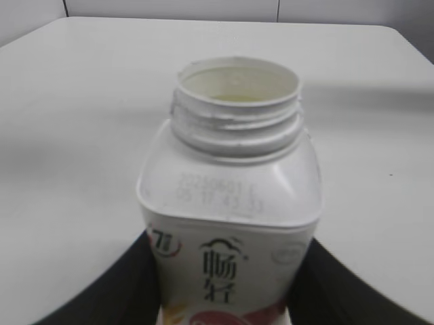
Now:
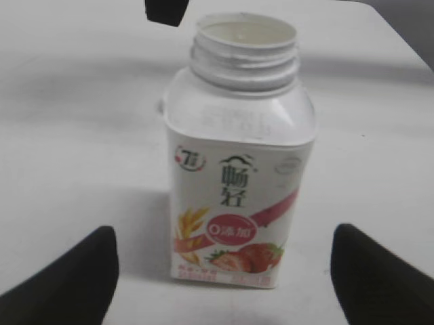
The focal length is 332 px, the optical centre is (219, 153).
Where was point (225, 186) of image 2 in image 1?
[208, 277]
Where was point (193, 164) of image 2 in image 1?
[166, 249]
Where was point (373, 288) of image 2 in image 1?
on the gripper
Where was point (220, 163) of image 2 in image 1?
[200, 248]
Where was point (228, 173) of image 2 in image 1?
[210, 261]
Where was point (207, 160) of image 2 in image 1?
[184, 244]
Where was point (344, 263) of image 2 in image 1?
on the gripper
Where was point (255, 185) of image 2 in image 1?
[246, 276]
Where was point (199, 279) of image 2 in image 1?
out of view
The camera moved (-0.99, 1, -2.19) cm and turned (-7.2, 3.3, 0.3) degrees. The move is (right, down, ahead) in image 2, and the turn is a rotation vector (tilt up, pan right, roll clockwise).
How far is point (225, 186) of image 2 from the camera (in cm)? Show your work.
In image 1: (208, 277)
Lens distortion: small
Without the rotation = (208, 277) rotated by (7.2, -3.3, -0.3) degrees = (190, 232)
Parallax in y = 232 − 186 = 46 px
Pixels from centre = 232 − 153 = 79 px
Depth = (focal length × move down − pixels from centre × move ahead) / parallax = (332 × 1 − 79 × (-2.19)) / 46 = (332 − (-173.01)) / 46 = 505.01 / 46 = 11.0 cm
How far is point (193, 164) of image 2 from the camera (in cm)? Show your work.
In image 1: (166, 249)
Lens distortion: small
Without the rotation = (166, 249) rotated by (7.2, -3.3, -0.3) degrees = (148, 206)
Parallax in x = 148 − 193 = -45 px
Pixels from centre = 148 − 219 = -71 px
Depth = (focal length × move right − pixels from centre × move ahead) / parallax = (332 × (-0.99) − (-71) × (-2.19)) / (-45) = (-328.68 − 155.49) / (-45) = -484.17 / (-45) = 10.8 cm
